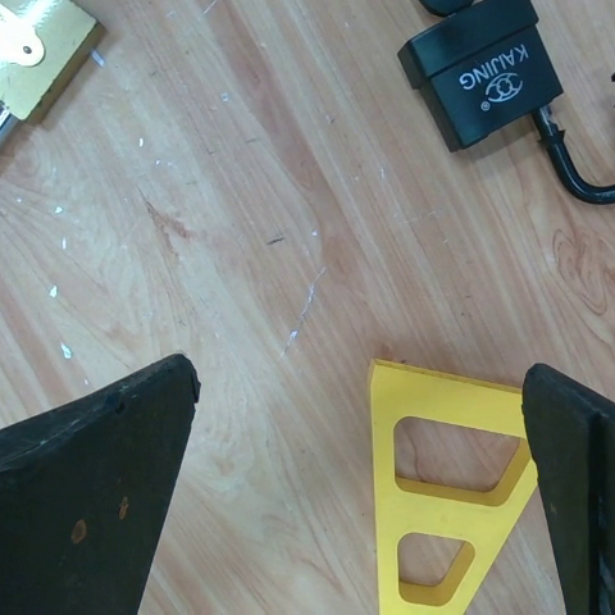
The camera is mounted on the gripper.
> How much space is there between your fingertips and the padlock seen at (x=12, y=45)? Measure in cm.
I estimate 18.9 centimetres.
